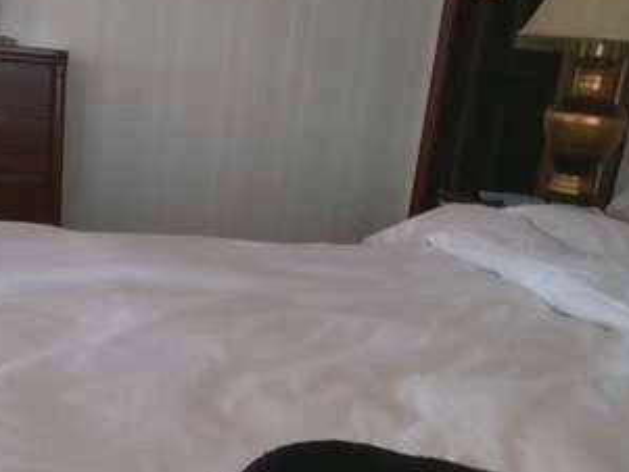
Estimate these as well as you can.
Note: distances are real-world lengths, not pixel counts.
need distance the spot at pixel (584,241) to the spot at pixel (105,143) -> about 6.9 ft
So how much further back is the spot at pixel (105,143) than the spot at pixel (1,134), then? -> about 2.0 ft
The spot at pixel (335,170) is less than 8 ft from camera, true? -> no
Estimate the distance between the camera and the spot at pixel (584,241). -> about 5.0 ft
